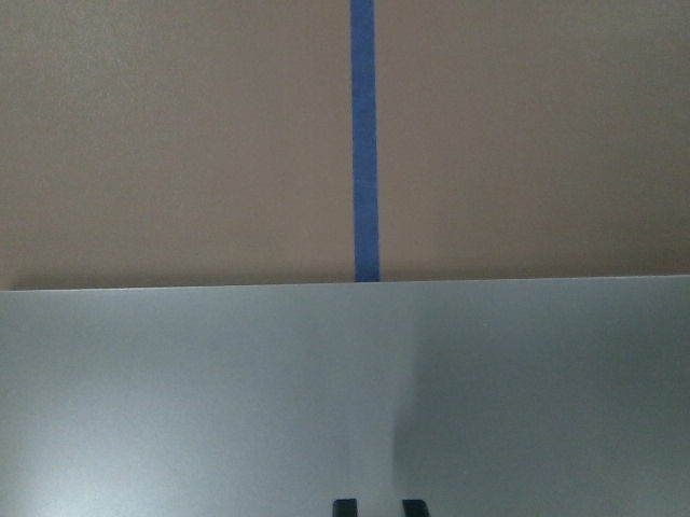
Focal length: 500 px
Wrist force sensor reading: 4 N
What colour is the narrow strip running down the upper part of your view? The narrow strip is blue.
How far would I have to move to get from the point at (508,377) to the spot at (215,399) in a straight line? The point at (508,377) and the spot at (215,399) are 11.1 centimeters apart.
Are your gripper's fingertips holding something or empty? Empty
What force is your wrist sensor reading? My wrist force sensor is reading 4 N.
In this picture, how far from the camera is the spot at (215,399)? From the lens, the spot at (215,399) is about 19.1 centimeters away.
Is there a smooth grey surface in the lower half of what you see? Yes, a smooth grey surface fills the lower half of the view.
